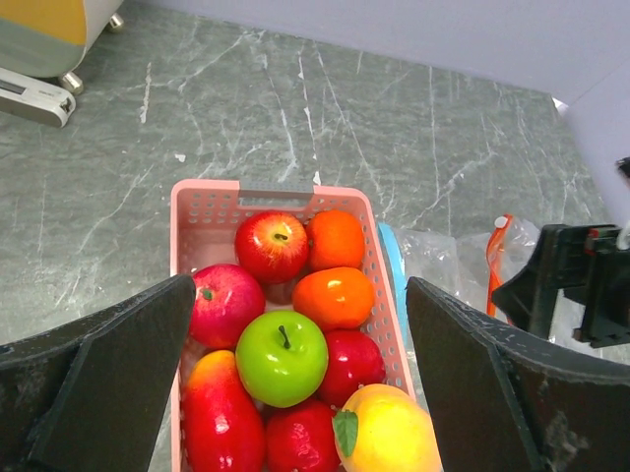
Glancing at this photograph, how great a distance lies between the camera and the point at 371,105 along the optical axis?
63.2 centimetres

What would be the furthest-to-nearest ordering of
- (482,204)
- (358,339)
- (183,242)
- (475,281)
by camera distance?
(482,204), (475,281), (183,242), (358,339)

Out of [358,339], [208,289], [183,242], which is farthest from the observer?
[183,242]

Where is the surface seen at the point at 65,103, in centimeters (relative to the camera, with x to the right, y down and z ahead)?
(-27.8, -15.1, 42.6)

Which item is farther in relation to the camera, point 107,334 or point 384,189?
point 384,189

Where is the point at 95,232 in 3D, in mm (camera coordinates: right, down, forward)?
(-228, -6, 400)

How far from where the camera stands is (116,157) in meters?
0.44

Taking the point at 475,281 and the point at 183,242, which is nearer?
the point at 183,242

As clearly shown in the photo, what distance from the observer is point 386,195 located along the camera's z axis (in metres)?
0.56

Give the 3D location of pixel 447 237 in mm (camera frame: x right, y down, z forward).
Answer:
(192, -2, 554)

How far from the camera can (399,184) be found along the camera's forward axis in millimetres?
577

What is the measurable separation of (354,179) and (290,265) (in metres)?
0.21

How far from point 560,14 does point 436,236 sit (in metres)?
0.48

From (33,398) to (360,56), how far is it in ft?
2.35

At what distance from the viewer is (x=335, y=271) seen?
0.38m

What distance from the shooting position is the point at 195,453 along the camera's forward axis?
0.988 ft

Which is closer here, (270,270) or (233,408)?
(233,408)

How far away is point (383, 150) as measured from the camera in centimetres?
59.5

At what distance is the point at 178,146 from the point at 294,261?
8.69 inches

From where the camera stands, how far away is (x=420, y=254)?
52.6 centimetres

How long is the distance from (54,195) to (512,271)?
0.51 m

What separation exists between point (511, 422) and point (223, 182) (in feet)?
1.12

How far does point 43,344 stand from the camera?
0.08 m
